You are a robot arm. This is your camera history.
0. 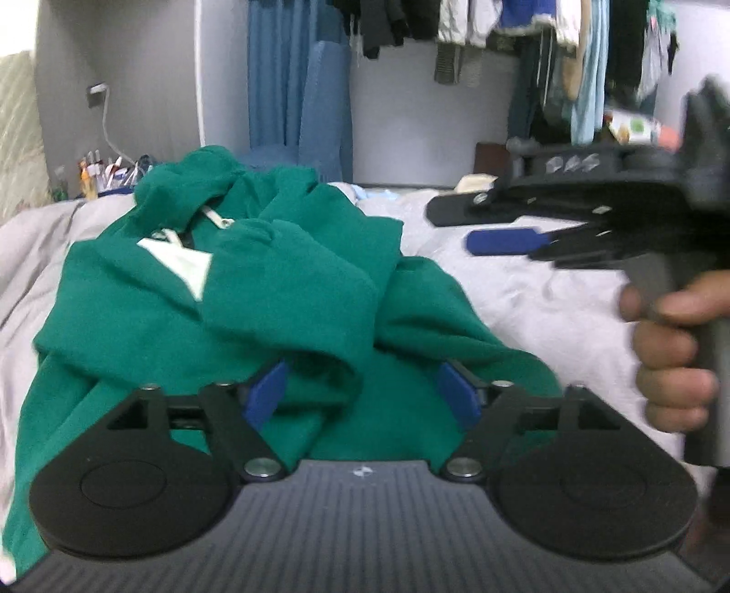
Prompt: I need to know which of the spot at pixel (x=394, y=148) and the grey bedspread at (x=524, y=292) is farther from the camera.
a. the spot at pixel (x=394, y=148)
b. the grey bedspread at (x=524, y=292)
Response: a

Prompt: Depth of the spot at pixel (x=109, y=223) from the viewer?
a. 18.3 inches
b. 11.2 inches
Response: a

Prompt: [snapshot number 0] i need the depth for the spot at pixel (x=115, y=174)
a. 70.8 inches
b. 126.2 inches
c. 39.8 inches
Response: c

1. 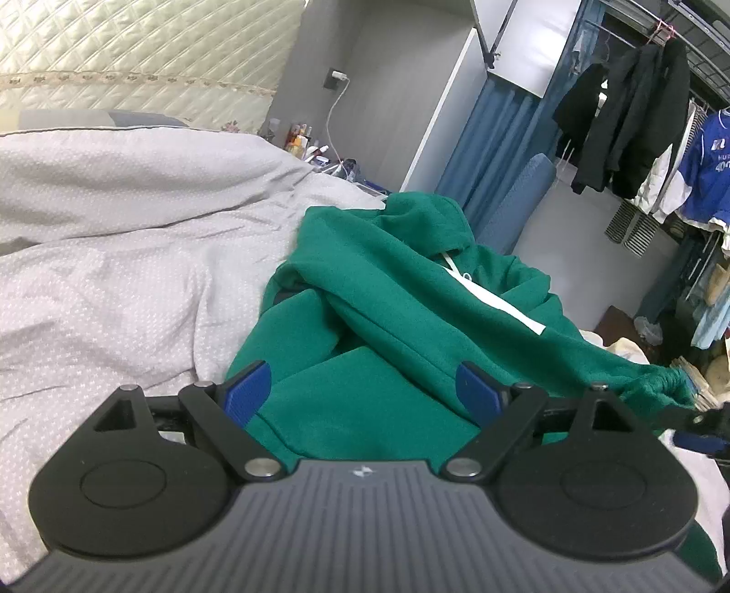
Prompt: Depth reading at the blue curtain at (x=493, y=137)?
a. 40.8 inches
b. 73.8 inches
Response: b

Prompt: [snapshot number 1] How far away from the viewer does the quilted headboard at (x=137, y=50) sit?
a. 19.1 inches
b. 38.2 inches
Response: a

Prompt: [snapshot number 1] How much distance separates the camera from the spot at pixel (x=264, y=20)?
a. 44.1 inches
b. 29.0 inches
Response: b

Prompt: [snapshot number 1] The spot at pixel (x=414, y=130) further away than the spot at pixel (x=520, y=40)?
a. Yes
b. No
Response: b

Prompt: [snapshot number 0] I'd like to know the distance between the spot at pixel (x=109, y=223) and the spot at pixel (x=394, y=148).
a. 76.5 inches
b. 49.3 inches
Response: a

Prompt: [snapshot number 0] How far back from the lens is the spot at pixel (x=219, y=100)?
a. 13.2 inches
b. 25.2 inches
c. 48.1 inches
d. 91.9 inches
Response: c

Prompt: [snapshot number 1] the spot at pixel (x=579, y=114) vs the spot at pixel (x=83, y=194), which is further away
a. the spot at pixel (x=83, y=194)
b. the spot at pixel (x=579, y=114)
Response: b

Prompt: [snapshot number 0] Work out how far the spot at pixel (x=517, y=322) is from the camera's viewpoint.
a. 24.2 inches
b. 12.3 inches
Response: b

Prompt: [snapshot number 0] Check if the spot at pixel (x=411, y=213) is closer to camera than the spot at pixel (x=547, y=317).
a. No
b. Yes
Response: a

